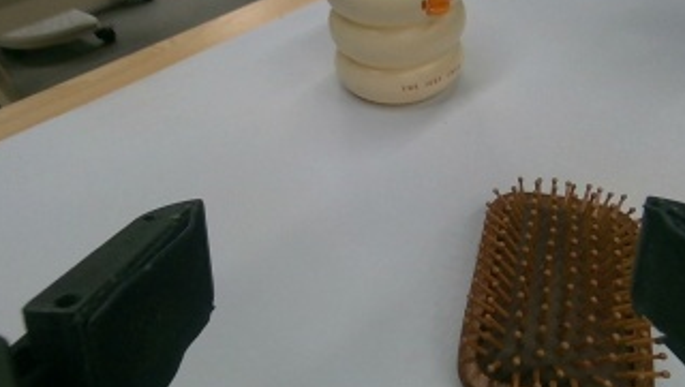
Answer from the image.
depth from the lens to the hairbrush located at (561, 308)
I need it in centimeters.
20.2 cm

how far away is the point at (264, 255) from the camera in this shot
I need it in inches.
11.0 in

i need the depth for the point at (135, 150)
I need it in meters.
0.362 m

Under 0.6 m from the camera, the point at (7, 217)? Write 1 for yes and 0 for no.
1

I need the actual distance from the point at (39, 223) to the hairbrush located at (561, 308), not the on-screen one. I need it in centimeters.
32.5 cm

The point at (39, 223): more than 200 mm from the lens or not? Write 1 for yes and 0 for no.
1

